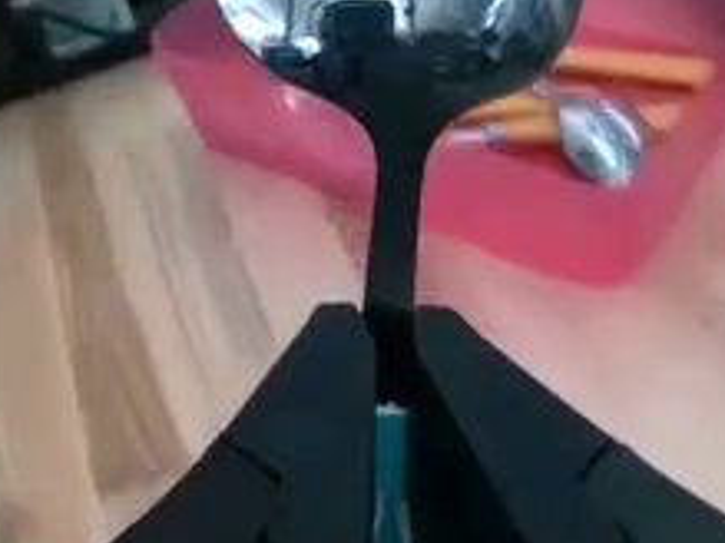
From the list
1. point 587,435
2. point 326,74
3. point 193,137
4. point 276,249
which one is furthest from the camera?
point 193,137

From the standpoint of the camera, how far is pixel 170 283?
1.623 feet

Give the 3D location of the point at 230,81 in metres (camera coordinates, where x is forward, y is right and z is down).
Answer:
(0.500, -0.063, -0.090)

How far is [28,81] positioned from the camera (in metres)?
0.610

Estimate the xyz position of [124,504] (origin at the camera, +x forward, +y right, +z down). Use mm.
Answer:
(417, -93, 89)

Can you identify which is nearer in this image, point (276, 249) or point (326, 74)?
point (326, 74)

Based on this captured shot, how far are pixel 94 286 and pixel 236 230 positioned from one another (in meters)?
0.072

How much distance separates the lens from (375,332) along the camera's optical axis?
10.0 centimetres

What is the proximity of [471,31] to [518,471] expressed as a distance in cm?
4.8

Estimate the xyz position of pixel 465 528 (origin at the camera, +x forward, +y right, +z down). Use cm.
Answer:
(7.9, 0.7, 1.8)

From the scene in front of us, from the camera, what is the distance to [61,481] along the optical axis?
0.428 metres

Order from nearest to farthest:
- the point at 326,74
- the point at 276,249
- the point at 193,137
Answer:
the point at 326,74 → the point at 276,249 → the point at 193,137

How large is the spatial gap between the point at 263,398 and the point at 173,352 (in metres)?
0.390

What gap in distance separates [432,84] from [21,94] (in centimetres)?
55.5

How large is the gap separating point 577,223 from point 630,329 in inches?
1.90

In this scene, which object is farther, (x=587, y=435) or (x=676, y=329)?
(x=676, y=329)

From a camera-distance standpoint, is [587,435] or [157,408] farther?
[157,408]

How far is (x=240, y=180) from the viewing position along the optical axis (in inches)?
21.15

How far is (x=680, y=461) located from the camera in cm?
40.0

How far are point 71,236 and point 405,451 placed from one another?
0.458 m

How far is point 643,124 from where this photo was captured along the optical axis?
0.505m

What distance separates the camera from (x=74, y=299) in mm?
497

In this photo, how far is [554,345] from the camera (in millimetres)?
444
